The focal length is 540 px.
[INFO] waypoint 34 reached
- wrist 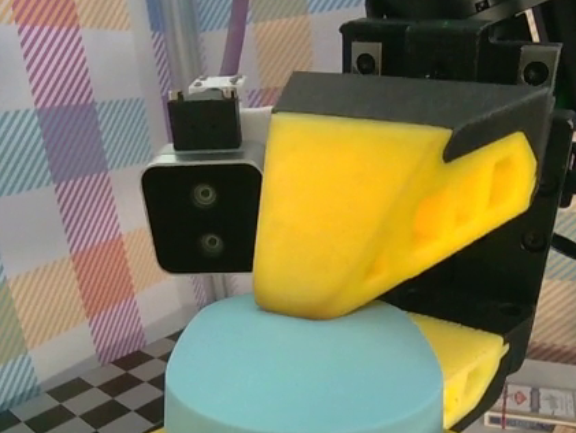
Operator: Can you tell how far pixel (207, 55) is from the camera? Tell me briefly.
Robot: 826 mm.
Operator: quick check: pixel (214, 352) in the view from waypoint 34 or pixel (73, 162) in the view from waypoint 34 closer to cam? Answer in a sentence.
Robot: It's pixel (214, 352) in the view from waypoint 34.
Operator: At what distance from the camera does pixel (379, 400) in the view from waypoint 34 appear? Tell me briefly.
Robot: Roughly 62 mm from the viewpoint.
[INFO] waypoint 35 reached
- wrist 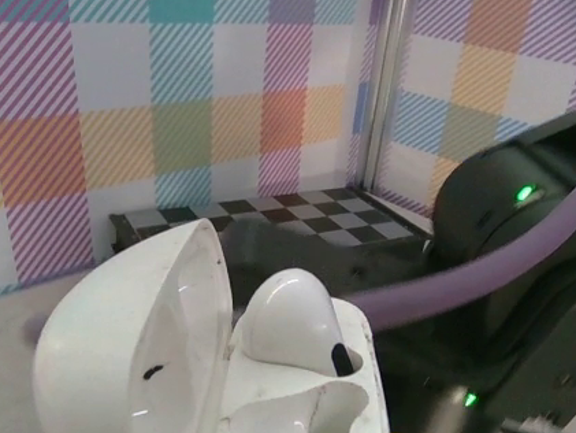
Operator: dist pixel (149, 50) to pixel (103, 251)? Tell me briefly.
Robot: Roughly 239 mm in a straight line.
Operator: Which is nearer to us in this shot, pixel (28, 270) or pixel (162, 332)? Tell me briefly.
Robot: Looks like pixel (162, 332).
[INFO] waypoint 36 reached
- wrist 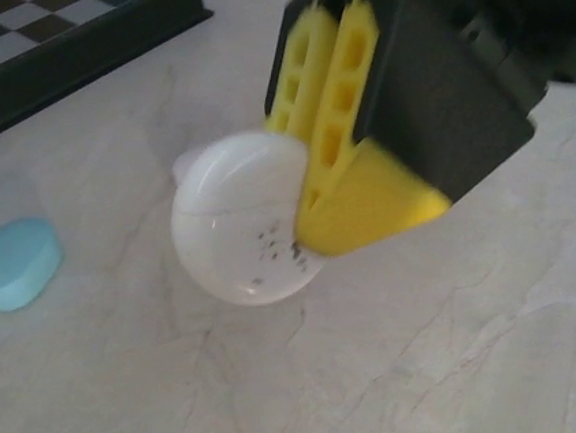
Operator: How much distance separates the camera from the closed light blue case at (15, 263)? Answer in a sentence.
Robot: I'd estimate 310 mm.
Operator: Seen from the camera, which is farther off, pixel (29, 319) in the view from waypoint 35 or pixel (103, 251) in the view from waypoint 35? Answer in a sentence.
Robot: Pixel (103, 251) in the view from waypoint 35 is farther.
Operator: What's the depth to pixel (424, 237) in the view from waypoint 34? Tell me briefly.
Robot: About 93 mm from the camera.
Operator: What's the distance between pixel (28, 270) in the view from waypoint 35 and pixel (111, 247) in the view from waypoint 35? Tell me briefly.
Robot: Around 99 mm.
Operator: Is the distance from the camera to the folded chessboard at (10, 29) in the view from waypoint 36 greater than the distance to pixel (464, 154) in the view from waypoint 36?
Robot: yes
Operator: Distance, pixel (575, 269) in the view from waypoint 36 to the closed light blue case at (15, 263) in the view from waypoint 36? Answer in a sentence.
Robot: That's roughly 326 mm.
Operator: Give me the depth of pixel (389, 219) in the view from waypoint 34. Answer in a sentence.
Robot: The camera is 85 mm from pixel (389, 219) in the view from waypoint 34.
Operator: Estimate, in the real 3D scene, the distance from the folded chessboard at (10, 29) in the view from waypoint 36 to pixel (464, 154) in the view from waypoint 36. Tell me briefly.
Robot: Somewhere around 470 mm.
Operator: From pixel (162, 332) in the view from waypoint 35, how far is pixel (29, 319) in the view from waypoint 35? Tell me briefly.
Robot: Best guess: 520 mm.
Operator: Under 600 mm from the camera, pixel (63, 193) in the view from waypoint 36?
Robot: yes
